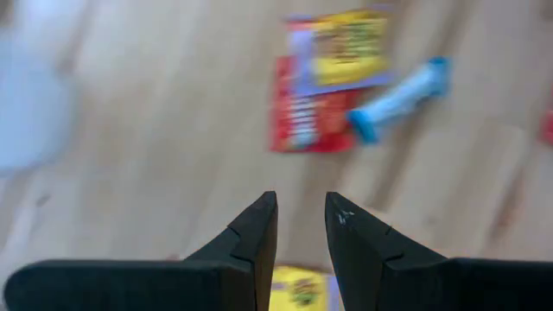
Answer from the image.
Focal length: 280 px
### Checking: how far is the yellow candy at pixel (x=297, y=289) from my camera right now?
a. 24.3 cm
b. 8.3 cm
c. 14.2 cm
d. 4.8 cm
a

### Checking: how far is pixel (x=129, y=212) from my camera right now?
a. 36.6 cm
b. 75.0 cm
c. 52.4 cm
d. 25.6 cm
d

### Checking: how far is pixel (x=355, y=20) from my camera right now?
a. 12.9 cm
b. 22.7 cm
b

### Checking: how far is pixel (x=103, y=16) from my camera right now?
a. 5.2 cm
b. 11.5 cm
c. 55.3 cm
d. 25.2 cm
d

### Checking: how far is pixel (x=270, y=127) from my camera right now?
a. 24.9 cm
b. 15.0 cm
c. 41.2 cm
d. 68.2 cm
a

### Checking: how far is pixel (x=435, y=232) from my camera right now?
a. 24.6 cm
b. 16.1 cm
a

